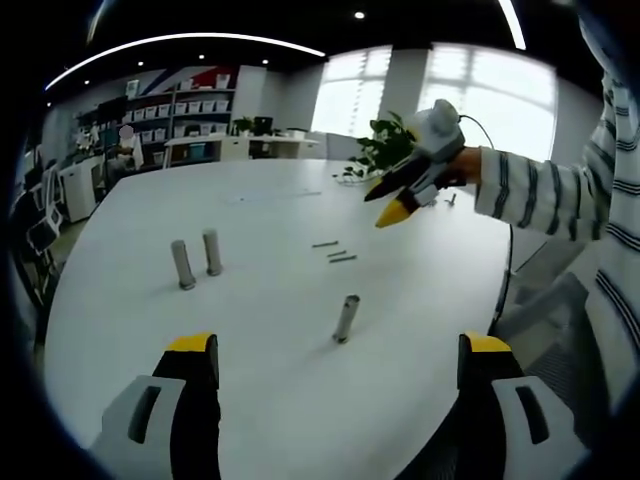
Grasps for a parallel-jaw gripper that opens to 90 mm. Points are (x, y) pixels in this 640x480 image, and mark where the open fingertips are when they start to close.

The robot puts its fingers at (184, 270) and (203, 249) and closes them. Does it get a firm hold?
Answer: No

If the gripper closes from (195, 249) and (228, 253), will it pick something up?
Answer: Yes

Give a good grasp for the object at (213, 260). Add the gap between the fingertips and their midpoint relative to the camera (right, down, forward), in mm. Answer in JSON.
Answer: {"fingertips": [[197, 254], [226, 249]], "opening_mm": 42, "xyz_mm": [-165, 10, 252]}

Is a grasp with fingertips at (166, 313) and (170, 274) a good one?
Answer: No

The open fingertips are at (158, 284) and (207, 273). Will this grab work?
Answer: No

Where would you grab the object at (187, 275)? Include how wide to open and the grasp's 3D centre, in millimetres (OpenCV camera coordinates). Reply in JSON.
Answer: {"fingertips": [[160, 268], [205, 260]], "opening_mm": 65, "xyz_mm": [-191, 25, 215]}

